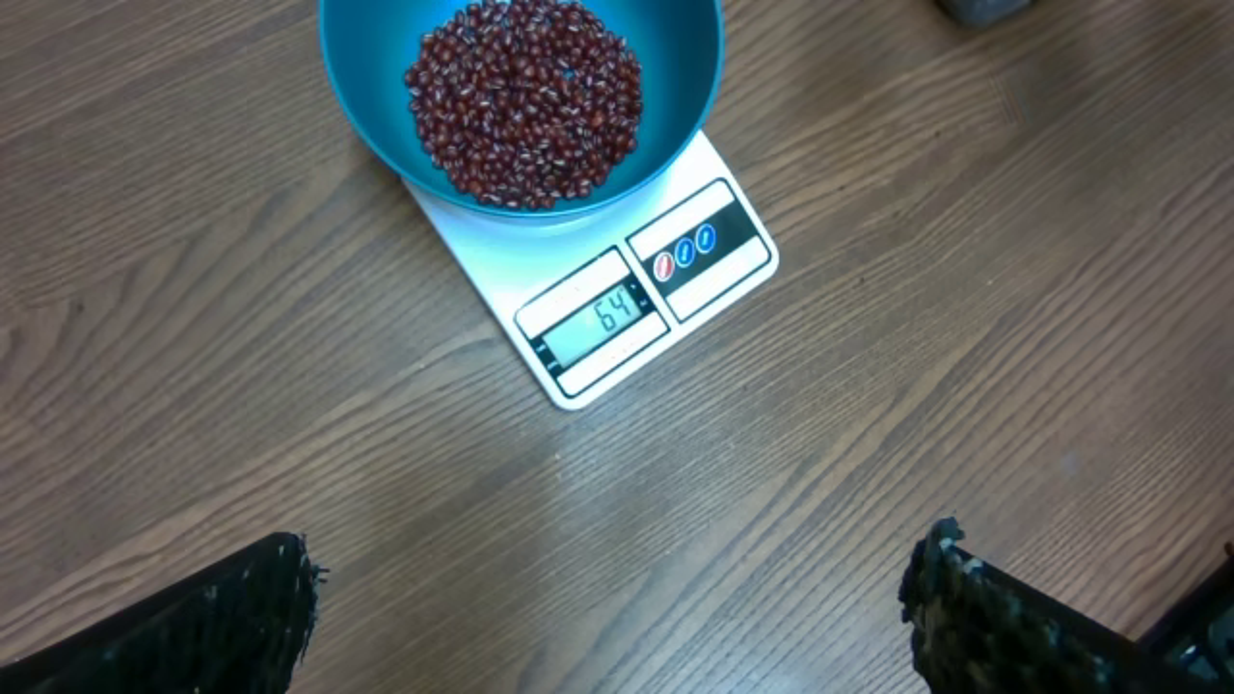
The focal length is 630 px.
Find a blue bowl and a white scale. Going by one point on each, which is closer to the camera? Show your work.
Blue bowl: at (375, 29), depth ~ 28.3 cm
White scale: at (602, 282), depth ~ 33.4 cm
Comparison: 28.3 < 33.4
Closer: blue bowl
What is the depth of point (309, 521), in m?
0.32
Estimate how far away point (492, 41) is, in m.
0.31
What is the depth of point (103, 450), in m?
0.31
